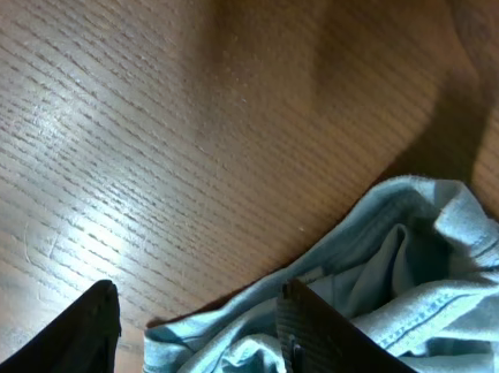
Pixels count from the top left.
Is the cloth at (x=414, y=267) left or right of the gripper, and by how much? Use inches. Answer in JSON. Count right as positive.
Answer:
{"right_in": 3.4}
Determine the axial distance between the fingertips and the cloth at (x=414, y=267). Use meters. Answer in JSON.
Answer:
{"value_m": 0.044}
